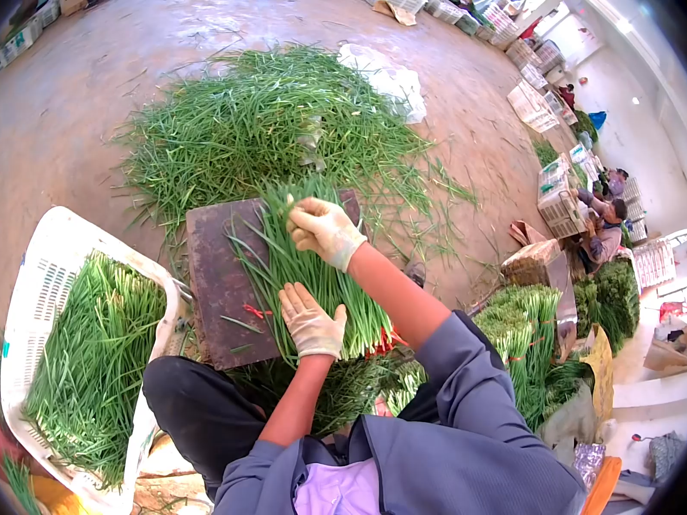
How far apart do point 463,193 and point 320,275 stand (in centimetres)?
109.6

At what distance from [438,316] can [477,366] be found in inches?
4.07

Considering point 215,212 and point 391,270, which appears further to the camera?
point 215,212

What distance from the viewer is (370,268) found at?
1.303ft

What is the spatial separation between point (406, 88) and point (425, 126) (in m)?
0.250

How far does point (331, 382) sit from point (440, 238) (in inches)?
30.12

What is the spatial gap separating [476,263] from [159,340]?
1302 mm

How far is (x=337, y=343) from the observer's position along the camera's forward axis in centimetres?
50.1

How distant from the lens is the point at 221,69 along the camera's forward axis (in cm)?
93.8

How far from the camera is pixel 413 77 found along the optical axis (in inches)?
48.49

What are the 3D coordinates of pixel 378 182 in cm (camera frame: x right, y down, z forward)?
(15.0, -31.7, 107.9)

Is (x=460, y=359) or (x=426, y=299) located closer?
(x=460, y=359)

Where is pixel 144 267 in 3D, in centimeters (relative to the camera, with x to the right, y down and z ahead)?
(-37.9, 1.8, 39.9)

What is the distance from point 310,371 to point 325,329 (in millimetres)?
89

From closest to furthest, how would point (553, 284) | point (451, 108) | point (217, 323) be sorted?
point (217, 323), point (553, 284), point (451, 108)

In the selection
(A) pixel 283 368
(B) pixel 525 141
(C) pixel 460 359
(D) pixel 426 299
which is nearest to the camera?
(C) pixel 460 359

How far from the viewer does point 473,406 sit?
277mm

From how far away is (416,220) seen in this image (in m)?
1.113

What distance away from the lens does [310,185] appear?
0.619 metres

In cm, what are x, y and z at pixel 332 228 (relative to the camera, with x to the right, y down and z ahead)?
(-1.7, -4.3, 39.6)

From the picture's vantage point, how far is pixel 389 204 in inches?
41.88

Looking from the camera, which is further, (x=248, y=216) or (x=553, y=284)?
(x=553, y=284)

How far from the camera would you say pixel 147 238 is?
714mm
